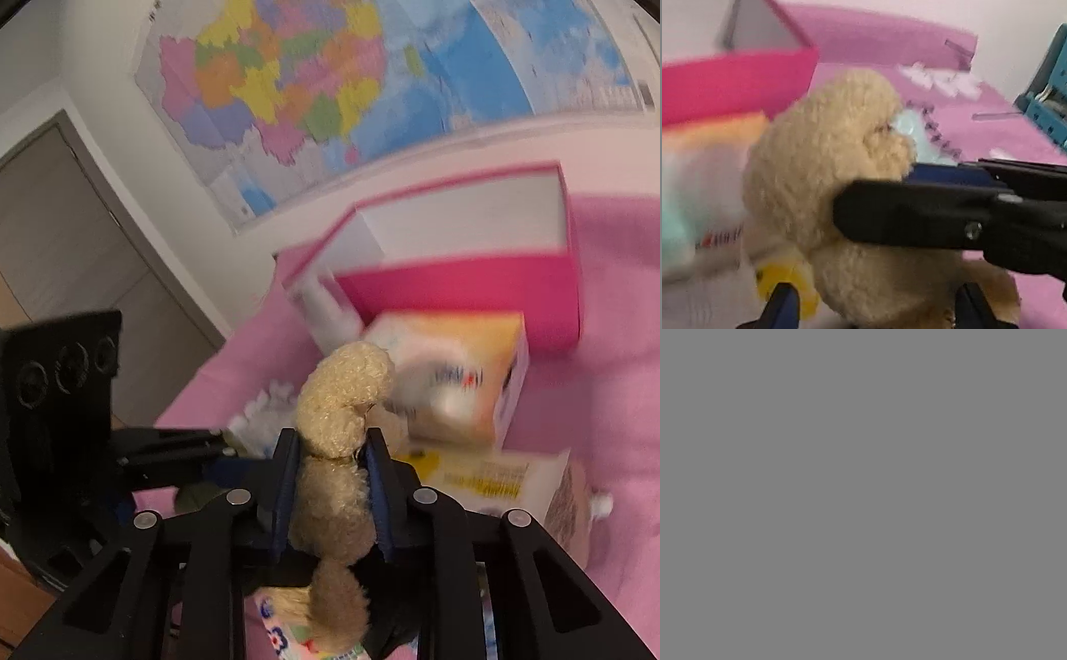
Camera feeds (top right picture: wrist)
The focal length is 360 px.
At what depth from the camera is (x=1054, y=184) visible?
0.415 feet

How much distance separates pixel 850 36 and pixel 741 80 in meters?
0.277

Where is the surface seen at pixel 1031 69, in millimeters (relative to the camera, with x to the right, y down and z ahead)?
(416, -248, 811)

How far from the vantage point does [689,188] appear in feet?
0.571

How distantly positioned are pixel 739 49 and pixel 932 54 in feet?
1.089

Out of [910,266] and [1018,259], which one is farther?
[910,266]

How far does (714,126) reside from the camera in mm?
217

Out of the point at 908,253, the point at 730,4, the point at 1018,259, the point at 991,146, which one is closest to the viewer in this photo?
the point at 1018,259

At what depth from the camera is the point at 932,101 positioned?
44.8cm

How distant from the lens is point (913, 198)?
91mm

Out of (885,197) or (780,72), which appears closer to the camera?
(885,197)

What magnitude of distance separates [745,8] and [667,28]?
8.5 centimetres

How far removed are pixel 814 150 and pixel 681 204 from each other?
109 mm

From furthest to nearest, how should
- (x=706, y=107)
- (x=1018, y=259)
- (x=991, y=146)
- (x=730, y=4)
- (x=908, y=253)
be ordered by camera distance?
(x=991, y=146)
(x=730, y=4)
(x=706, y=107)
(x=908, y=253)
(x=1018, y=259)

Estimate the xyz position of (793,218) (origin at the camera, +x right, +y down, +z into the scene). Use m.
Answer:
(-0.021, 0.015, 0.100)

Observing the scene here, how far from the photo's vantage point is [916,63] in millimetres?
565

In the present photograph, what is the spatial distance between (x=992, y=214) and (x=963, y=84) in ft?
1.578

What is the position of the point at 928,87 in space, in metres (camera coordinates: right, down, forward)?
(0.086, -0.106, 0.479)

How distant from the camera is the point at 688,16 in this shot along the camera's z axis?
0.322 m

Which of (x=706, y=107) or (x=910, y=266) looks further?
(x=706, y=107)

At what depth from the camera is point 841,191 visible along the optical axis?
0.317 ft

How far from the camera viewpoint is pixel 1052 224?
0.074 metres
